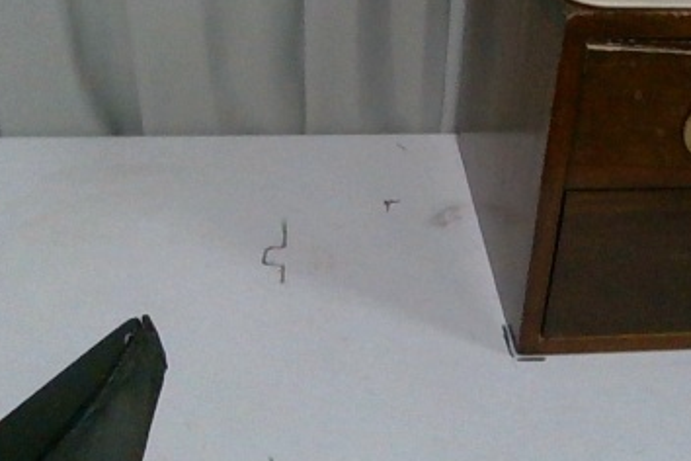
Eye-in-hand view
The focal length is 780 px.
Estimate the left/right move needed to align the gripper with the drawer @ (x=668, y=268).
Options: 14.6 centimeters left | 14.6 centimeters right
14.6 centimeters right
From the camera, how far is the drawer @ (x=668, y=268)?
Options: 17.9 centimeters | 27.8 centimeters | 67.2 centimeters | 43.2 centimeters
43.2 centimeters
